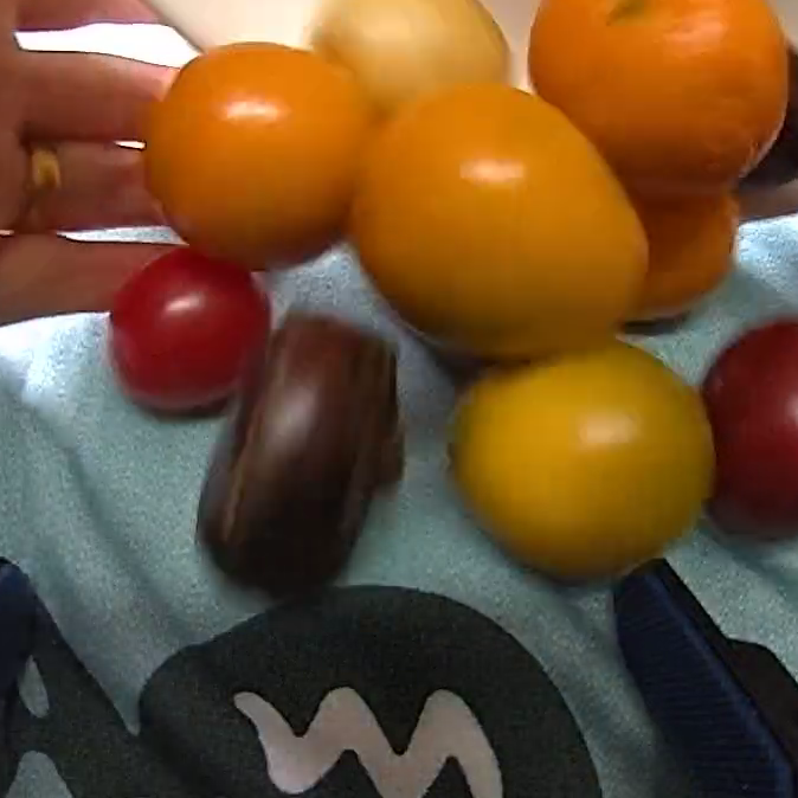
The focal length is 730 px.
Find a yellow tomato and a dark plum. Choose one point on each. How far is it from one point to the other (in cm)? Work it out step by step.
Yellow tomato: pixel (581, 457), depth ≈ 9.3 cm
Dark plum: pixel (306, 457), depth ≈ 9.2 cm
Gap across the image ≈ 3.7 cm
Depth gap = 9.3 − 9.2 = 0.1 cm
Distance = √(gap across the image² + depth gap²) = √(3.7² + 0.1²) = 3.7 cm
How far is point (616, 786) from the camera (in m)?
0.091
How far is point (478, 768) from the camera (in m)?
0.094
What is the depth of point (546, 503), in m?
0.096
